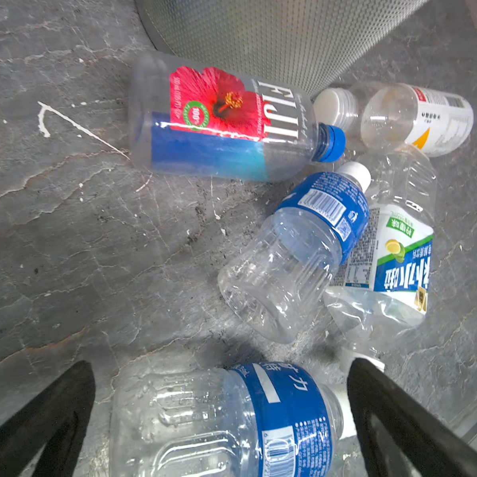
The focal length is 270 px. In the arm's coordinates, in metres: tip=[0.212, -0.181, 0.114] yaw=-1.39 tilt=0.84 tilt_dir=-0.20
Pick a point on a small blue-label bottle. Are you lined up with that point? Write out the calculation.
Small blue-label bottle: pixel (213, 425)
Going straight down, the gripper lands at: (165, 347)
Error right in the image ≈ 0.015 m
Error up in the image ≈ -0.030 m
Image right, in the arm's axes = (cos(yaw), sin(yaw)) = (cos(-1.39), sin(-1.39)) = (0.180, -0.984)
Image up, in the arm's axes = (-sin(yaw), cos(yaw)) = (0.984, 0.180)
Move = error right · image right + error up · image up = 0.015 · (0.180, -0.984) + (-0.030) · (0.984, 0.180) = (-0.027, -0.020) m
Target = tip + move = (0.212, -0.181) + (-0.027, -0.020) = (0.185, -0.201) m
Distance to move = √((-0.027)² + (-0.020)²) = 0.034 m
Lined up (within 0.02 m)? 0.034 ≥ 0.02, so no
